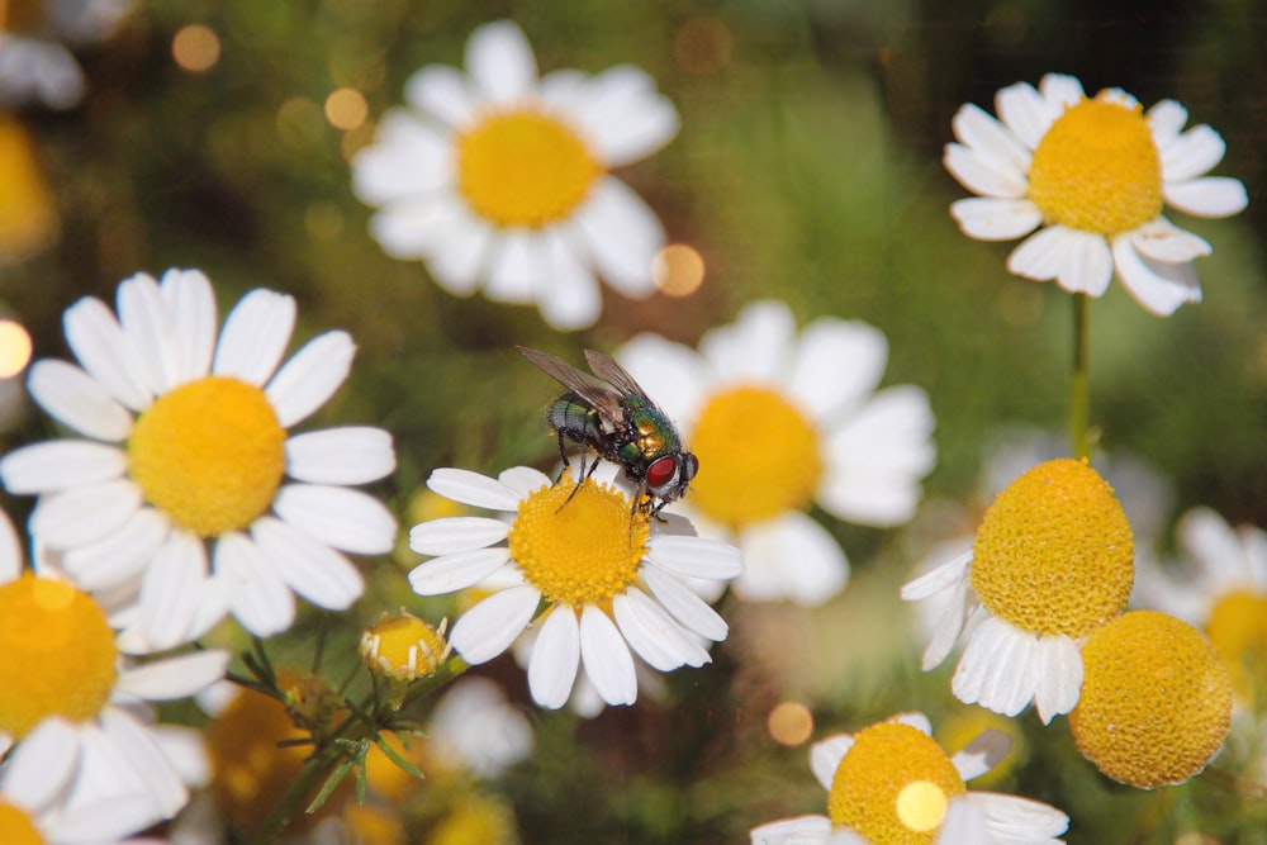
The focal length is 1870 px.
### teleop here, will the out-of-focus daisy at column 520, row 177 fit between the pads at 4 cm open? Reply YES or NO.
YES.

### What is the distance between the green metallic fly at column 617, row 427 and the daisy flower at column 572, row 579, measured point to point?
~0.9 cm.

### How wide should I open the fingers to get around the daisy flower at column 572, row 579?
~1.3 cm.

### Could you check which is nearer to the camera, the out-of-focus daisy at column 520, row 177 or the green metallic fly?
The green metallic fly.

